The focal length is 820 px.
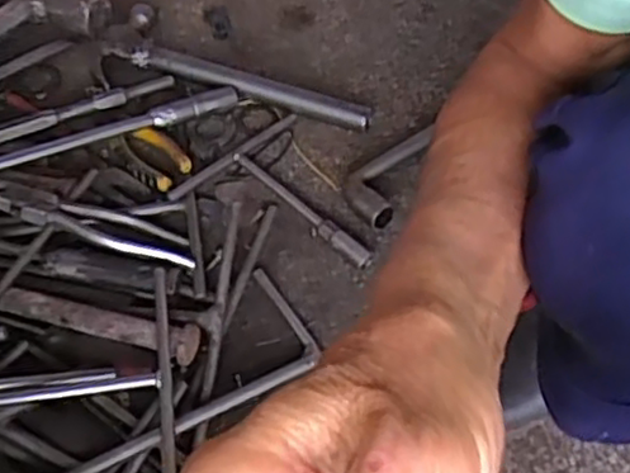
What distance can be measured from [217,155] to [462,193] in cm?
48.1

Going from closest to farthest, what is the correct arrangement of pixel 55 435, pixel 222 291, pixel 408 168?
pixel 55 435 → pixel 222 291 → pixel 408 168

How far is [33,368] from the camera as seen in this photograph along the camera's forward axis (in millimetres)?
620

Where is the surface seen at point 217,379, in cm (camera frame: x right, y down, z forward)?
(-7.3, 10.7, 61.1)

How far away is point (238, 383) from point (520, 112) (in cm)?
34.8

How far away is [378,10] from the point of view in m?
0.874

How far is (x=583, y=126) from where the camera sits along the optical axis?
0.827ft

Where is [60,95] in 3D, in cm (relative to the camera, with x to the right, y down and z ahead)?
(-25.2, -13.9, 79.9)

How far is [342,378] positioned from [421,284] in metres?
0.043

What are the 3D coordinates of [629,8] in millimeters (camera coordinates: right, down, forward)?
(118, -86, 306)

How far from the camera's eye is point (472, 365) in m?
0.190

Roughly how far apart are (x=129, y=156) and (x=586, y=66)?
493mm

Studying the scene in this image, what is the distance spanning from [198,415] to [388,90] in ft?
1.271

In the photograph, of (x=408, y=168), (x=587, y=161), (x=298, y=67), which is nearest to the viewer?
(x=587, y=161)

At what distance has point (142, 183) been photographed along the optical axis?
0.722 m

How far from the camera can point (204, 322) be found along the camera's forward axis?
0.622 meters

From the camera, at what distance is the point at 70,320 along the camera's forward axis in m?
0.617

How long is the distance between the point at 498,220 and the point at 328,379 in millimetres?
115

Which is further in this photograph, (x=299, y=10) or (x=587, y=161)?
(x=299, y=10)

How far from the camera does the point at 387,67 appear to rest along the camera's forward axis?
0.827m

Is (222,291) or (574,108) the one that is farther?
(222,291)

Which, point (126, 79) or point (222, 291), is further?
point (126, 79)

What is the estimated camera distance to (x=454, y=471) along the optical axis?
0.164 m
